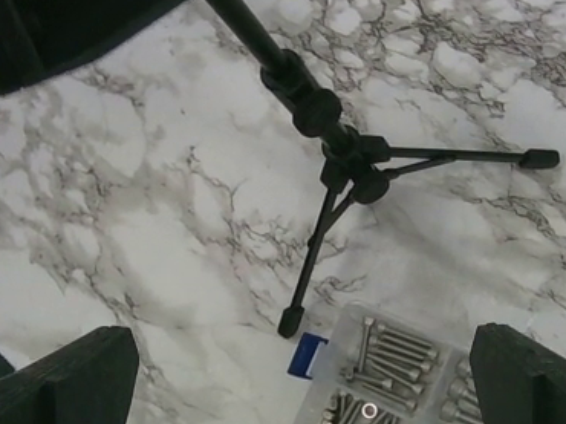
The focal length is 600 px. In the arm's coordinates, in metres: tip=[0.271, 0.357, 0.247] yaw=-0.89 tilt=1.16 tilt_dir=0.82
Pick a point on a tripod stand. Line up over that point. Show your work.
Tripod stand: at (351, 175)
Where the gripper would land: (436, 389)
Gap right in the picture ≈ -0.032 m
Gap up in the picture ≈ 0.116 m
Picture right, in the arm's axes = (cos(yaw), sin(yaw)) = (cos(-0.89), sin(-0.89)) = (0.629, -0.777)
Picture up, in the arm's axes = (-sin(yaw), cos(yaw)) = (0.777, 0.629)
Move = gap right × picture right + gap up × picture up = -0.032 × (0.629, -0.777) + 0.116 × (0.777, 0.629) = (0.070, 0.098) m
Goal = tip + move = (0.271, 0.357) + (0.070, 0.098) = (0.341, 0.455) m
Length of the move = √(0.070² + 0.098²) = 0.120 m
Lined up before the move (within 0.02 m)? 0.120 ≥ 0.02, so no
